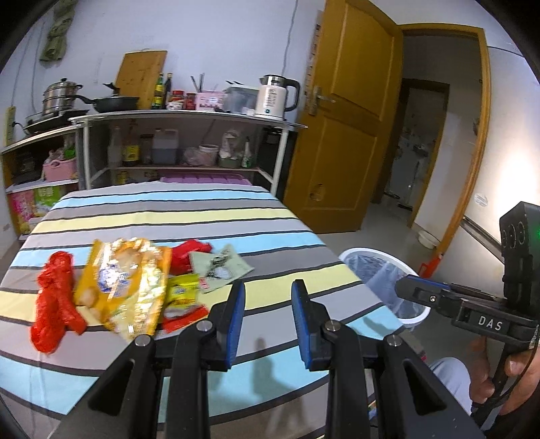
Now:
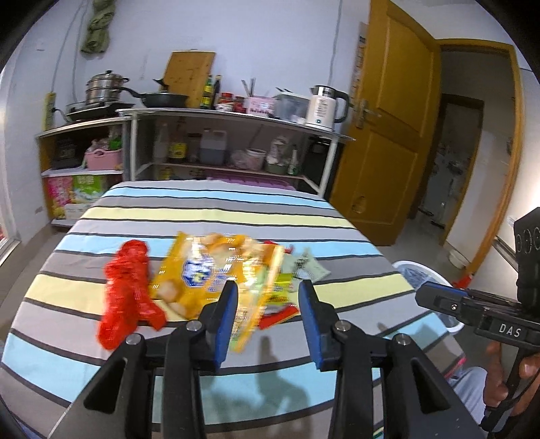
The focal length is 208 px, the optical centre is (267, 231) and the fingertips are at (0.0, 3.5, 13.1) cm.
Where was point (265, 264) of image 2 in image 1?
[159, 266]
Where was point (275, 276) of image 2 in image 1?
[166, 279]
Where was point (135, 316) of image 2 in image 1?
[59, 321]
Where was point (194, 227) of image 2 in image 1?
[123, 232]
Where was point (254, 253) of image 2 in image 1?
[150, 256]
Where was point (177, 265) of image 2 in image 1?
[94, 273]
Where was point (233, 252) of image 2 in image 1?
[134, 256]
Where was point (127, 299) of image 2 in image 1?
[51, 306]
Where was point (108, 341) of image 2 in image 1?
[39, 345]
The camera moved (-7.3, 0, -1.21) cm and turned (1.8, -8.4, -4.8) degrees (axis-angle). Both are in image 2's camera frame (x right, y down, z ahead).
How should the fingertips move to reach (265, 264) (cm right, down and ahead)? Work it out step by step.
Same point in image 1: (159, 266)
Lens distortion: too large to triangulate
Depth ~ 19.0 cm
Right of the camera = (x - centre x) * depth / focal length = (265 - 267) * 19.0 / 208 = -0.2 cm
Down from the camera = (y - centre y) * depth / focal length = (264 - 231) * 19.0 / 208 = 3.0 cm
From the fingertips = (right, down, depth) - fingertips = (-0.2, 3.0, 19.0) - (0.0, 3.5, 13.1) = (-0.2, -0.5, 5.9) cm
Between the fingers? no
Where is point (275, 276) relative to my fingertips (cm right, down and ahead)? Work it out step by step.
Same point in image 1: (166, 279)
Lens distortion: too large to triangulate
Depth ~ 18.3 cm
Right of the camera = (x - centre x) * depth / focal length = (275 - 267) * 18.3 / 208 = 0.7 cm
Down from the camera = (y - centre y) * depth / focal length = (276 - 231) * 18.3 / 208 = 4.0 cm
From the fingertips = (right, down, depth) - fingertips = (0.7, 4.0, 18.3) - (0.0, 3.5, 13.1) = (0.7, 0.5, 5.2) cm
Between the fingers? no
